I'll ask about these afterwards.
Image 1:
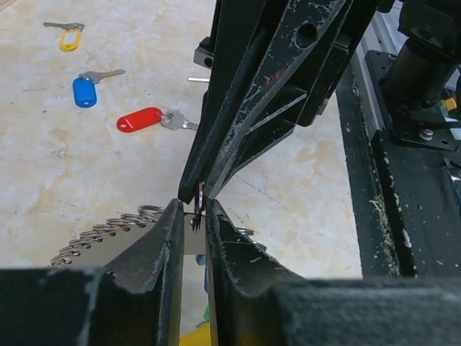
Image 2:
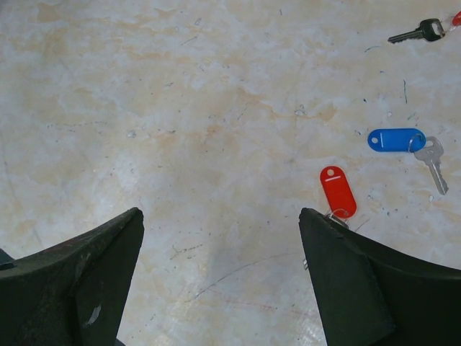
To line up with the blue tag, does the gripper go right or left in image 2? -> Right
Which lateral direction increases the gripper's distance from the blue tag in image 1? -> Right
